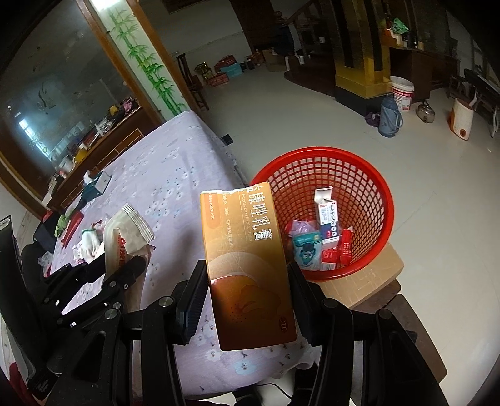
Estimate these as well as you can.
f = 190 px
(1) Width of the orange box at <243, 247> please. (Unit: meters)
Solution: 0.044 metres wide.
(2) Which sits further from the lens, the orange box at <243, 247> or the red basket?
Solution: The farther one is the red basket.
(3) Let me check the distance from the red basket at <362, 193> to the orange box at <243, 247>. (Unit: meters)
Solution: The distance is about 0.253 metres.
